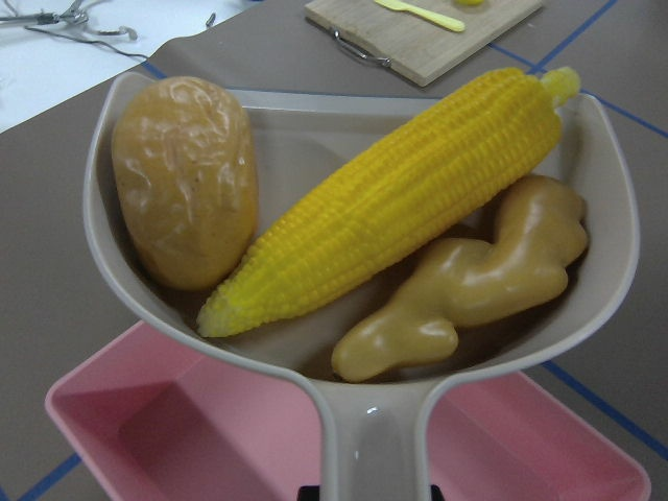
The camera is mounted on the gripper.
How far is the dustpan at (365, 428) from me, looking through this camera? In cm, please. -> 13.2
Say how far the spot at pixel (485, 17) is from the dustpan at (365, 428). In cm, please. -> 74.3
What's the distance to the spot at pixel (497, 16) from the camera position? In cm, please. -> 72.4
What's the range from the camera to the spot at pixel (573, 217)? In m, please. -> 0.184
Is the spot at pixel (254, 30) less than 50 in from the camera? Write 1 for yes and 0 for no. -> 1
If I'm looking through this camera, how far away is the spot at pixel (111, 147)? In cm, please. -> 17.5
